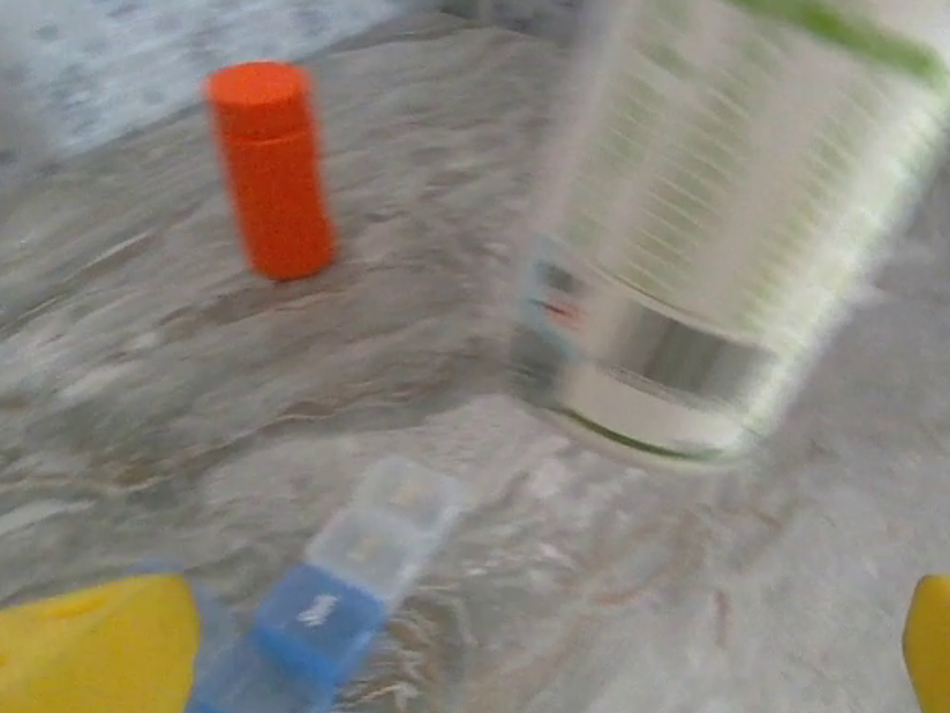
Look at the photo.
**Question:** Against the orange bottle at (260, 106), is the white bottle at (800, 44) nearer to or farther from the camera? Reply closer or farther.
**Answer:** Closer

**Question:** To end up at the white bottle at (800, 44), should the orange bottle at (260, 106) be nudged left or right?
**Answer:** Right

